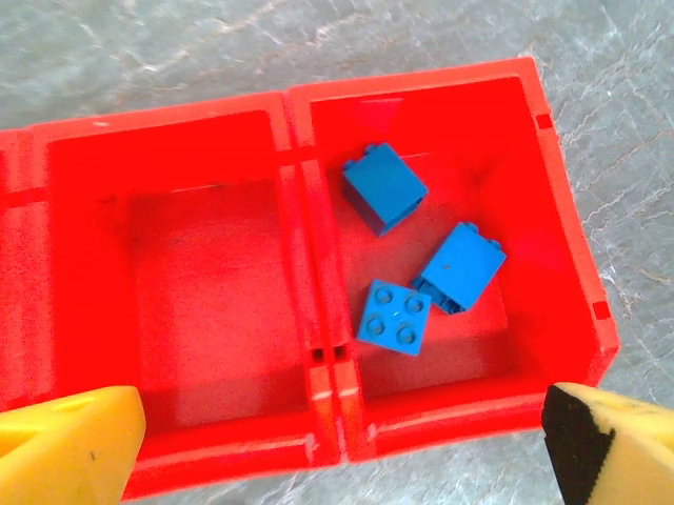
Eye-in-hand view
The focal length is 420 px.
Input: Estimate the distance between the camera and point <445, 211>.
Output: approximately 0.261 m
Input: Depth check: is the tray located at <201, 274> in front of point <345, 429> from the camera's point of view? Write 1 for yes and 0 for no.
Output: 0
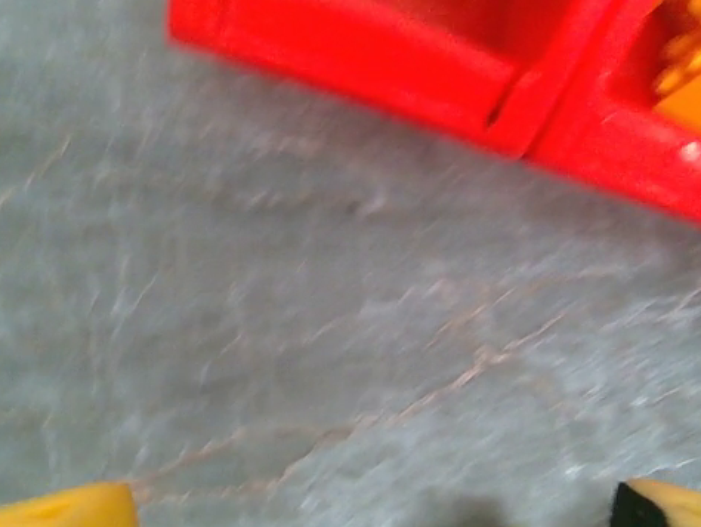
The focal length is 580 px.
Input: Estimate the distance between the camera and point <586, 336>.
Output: approximately 0.219 m
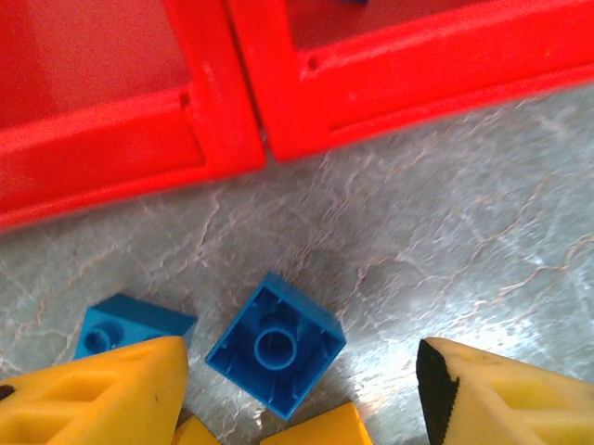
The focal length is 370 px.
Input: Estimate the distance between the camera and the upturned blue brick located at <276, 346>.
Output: approximately 0.121 m
